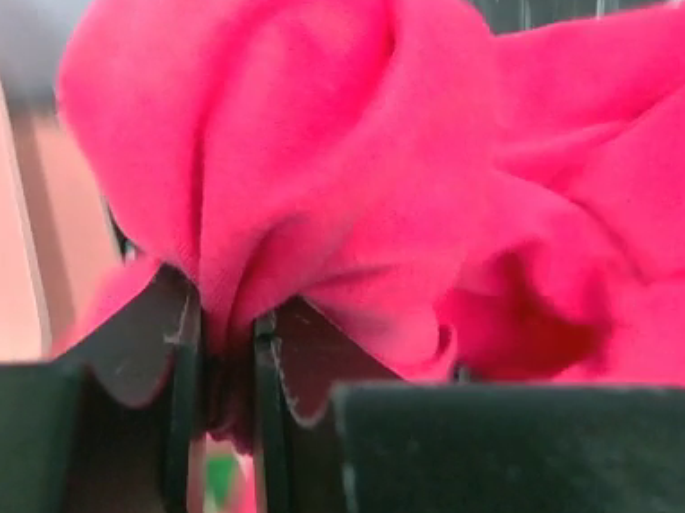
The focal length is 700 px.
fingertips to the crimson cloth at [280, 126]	5 cm.
